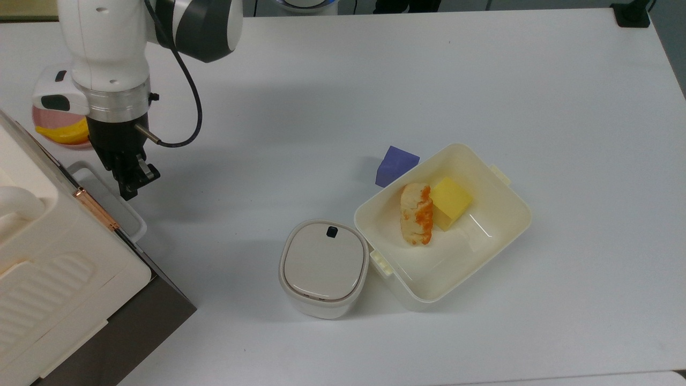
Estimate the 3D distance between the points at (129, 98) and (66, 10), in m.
0.12
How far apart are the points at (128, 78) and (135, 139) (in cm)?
9.9
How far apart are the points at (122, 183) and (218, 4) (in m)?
0.31
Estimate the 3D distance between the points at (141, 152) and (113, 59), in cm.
15.8
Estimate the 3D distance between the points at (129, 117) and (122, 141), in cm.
4.4
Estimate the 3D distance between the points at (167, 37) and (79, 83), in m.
0.11
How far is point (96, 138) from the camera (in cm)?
61.2
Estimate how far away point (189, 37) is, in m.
0.57
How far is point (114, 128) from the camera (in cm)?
59.5
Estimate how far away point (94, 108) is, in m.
0.56
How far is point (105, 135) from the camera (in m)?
0.60
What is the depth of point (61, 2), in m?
0.48
